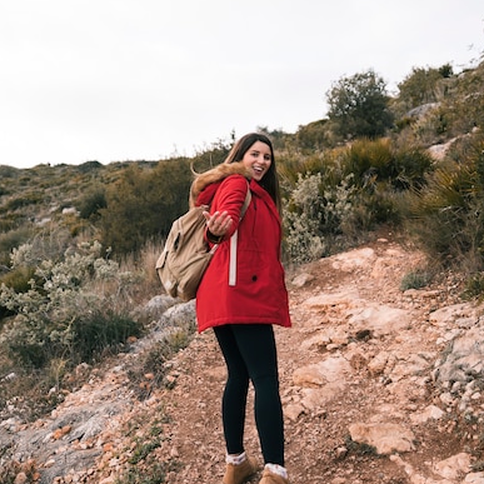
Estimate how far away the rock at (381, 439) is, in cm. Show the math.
Edge pixels: (350, 438), (414, 438)
Actual size ≈ 36.6 cm
Size in pixels = 414 - 350 = 64 px
Focal length ≈ 510 px
Distance = focal length * actual size / size in pixels = 510 * 36.6 / 64 = 291.7 cm
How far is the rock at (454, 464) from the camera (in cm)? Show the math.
Edge pixels: (434, 473), (470, 458)
Actual size ≈ 19.7 cm
Size in pixels = sqrt((470 - 434)^2 + (473 - 458)^2) = 39 px
Distance = focal length * actual size / size in pixels = 510 * 19.7 / 39 = 257.6 cm
